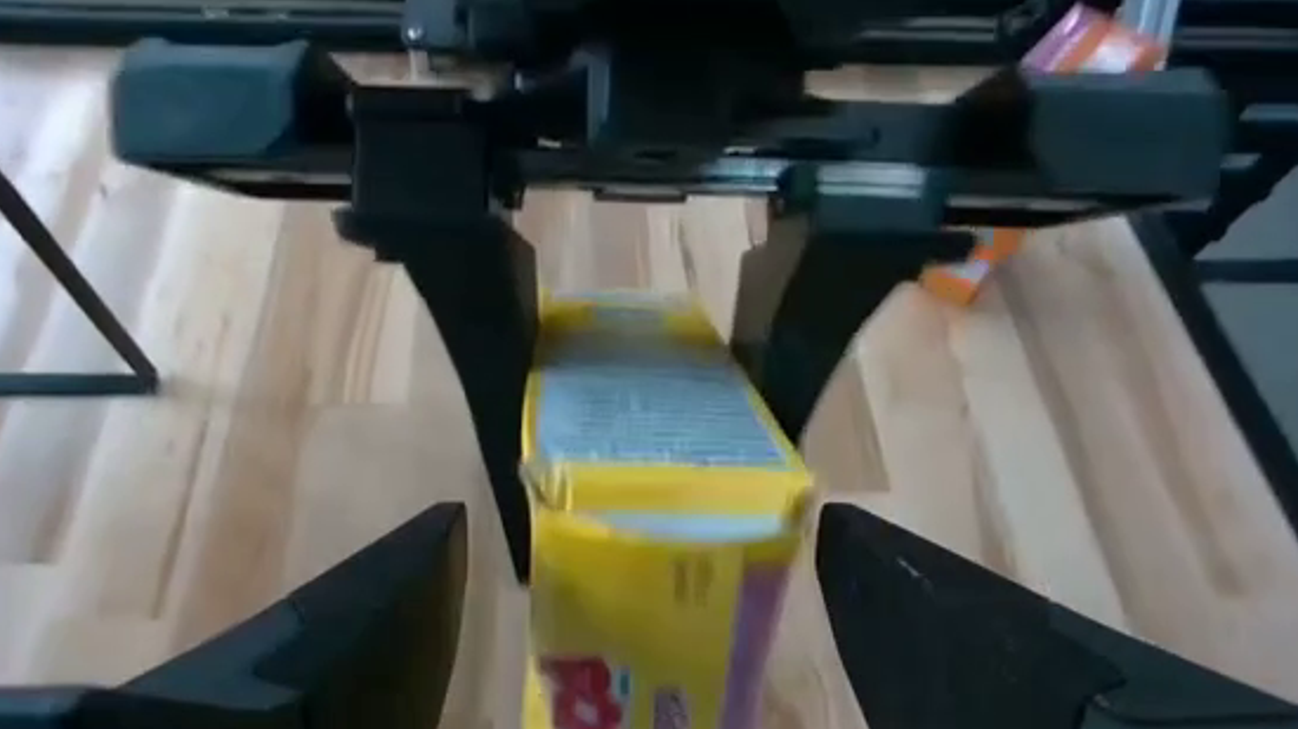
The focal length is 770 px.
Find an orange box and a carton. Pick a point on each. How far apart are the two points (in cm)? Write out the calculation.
Orange box: at (1089, 46), depth ≈ 31.6 cm
Carton: at (669, 484), depth ≈ 10.3 cm
Difference in the image plane ≈ 25.7 cm
Depth difference = 31.6 - 10.3 = 21.3 cm
Straight-line distance = √(difference in the image plane² + depth difference²) = √(25.7² + 21.3²) = 33.4 cm
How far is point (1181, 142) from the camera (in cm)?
11.5
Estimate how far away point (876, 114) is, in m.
0.135
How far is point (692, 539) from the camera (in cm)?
9.8
